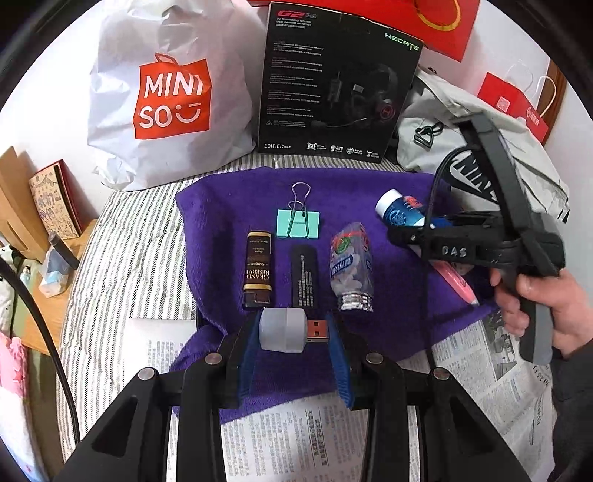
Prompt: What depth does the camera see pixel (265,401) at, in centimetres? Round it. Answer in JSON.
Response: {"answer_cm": 14}

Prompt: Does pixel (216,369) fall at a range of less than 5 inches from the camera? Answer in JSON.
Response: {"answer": true}

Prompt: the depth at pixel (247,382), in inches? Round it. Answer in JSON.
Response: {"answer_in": 3}

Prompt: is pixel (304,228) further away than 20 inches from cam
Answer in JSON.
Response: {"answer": false}

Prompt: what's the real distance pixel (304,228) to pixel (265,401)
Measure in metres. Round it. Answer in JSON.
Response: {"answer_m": 0.16}

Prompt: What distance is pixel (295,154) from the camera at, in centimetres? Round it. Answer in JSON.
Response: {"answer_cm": 33}

